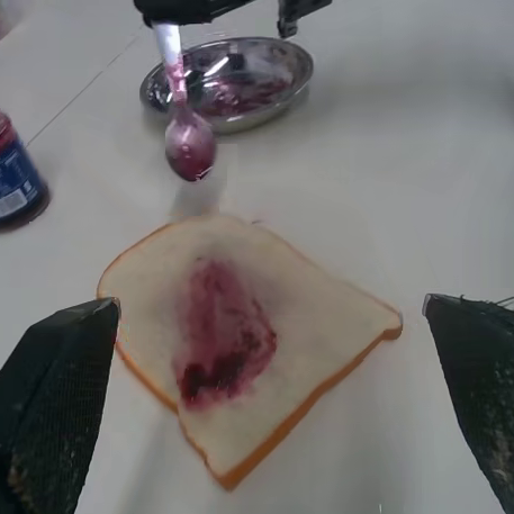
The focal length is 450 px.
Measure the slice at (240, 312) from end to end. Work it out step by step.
Physical size: about 10.7 cm
Edge pixels: (153, 392), (303, 255)
Apparent size = sqrt((303 - 153)^2 + (392 - 255)^2) = 203 px
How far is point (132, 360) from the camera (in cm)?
21.4
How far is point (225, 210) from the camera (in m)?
0.29
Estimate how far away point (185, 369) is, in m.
0.20
